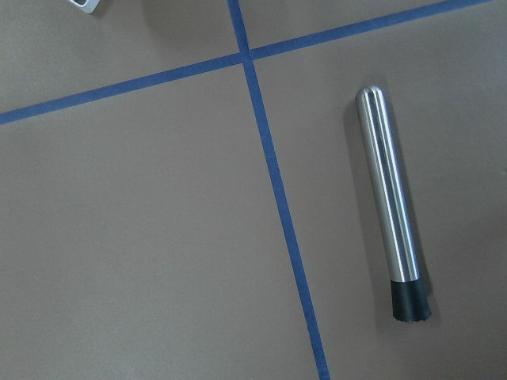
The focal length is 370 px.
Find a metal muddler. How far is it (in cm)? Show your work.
Location: (410, 308)
Opposite edges: (363, 89), (413, 320)
Size in the image = √((413 - 363)² + (320 - 89)²) = 236 px
Actual size ≈ 20.9 cm
Distance = focal length · actual size / size in the image = 370 · 20.9 / 236 = 32.8 cm
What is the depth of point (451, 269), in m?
0.343
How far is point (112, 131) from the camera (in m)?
0.340
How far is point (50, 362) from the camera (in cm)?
35.1
